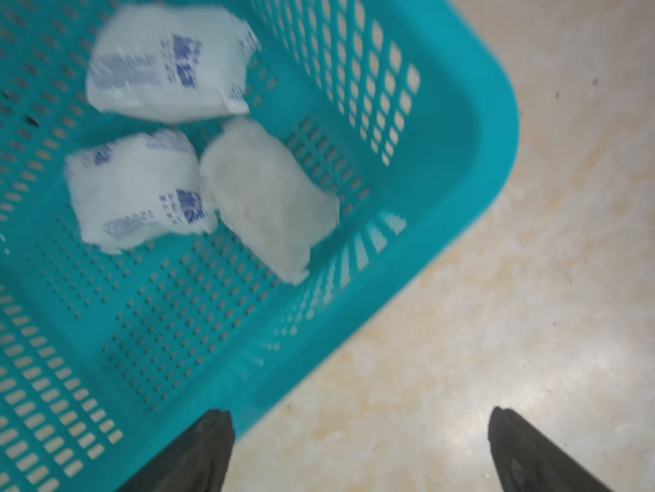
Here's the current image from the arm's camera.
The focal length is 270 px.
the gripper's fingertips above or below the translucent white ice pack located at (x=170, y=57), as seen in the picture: below
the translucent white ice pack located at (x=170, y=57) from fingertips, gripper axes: 10.3 cm to the left; 11.3 cm up; 12.7 cm forward
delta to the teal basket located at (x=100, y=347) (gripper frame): 20.8 cm to the left; 7.7 cm down; 11.0 cm forward
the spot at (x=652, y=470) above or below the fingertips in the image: below
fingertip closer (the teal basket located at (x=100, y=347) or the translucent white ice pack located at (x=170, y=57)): translucent white ice pack
